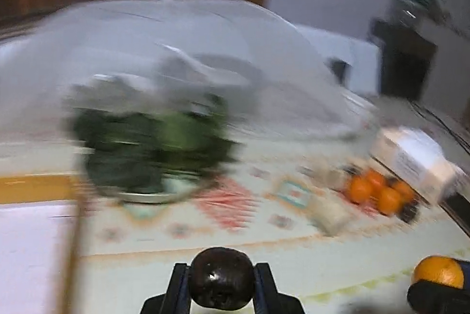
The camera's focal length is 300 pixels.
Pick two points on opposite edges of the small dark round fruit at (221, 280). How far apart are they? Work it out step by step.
Actual span: about 2.6 cm
Opposite edges: (220, 310), (223, 247)
Apparent span = sqrt((223 - 220)^2 + (310 - 247)^2) = 63 px
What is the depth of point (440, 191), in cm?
35.8
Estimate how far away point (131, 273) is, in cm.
25.5
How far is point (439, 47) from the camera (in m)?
1.514
